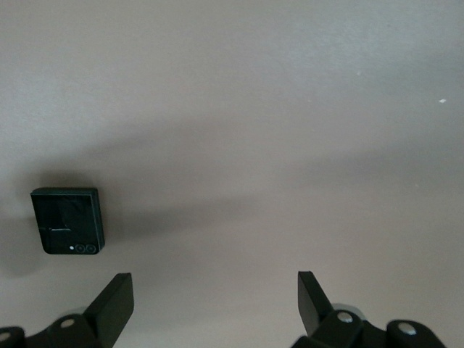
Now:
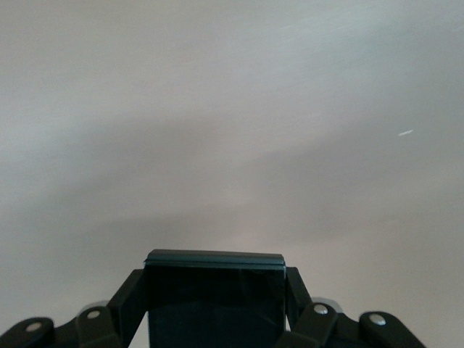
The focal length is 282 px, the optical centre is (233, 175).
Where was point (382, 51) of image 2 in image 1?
[434, 19]
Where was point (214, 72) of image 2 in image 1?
[278, 23]
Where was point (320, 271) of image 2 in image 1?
[344, 224]
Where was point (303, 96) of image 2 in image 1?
[353, 55]
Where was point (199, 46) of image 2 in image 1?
out of view
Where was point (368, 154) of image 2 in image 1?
[405, 118]
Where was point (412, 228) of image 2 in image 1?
[436, 195]
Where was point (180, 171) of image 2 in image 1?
[234, 109]
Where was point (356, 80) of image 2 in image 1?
[405, 45]
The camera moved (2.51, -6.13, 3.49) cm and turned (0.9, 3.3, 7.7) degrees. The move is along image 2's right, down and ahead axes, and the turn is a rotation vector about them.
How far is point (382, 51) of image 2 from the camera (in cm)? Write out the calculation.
Match in image 1: (434, 19)
Lens distortion: small
With the camera's turn undone = (434, 19) rotated by (-0.9, -3.3, -7.7) degrees = (388, 7)
Parallax in y = 7 - 51 = -44 px
Pixels from centre = 7 - 175 = -168 px
Depth = (focal length * move down - pixels from centre * move ahead) / parallax = (282 * (-6.13) - (-168) * 3.49) / (-44) = (-1728.66 - (-586.32)) / (-44) = -1142.34 / (-44) = 26.0 cm
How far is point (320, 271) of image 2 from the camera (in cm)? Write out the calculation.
Match in image 1: (344, 224)
Lens distortion: small
With the camera's turn undone = (344, 224) rotated by (-0.9, -3.3, -7.7) degrees = (332, 214)
Parallax in y = 214 - 271 = -57 px
Pixels from centre = 214 - 175 = 39 px
Depth = (focal length * move down - pixels from centre * move ahead) / parallax = (282 * (-6.13) - 39 * 3.49) / (-57) = (-1728.66 - 136.11) / (-57) = -1864.77 / (-57) = 32.7 cm
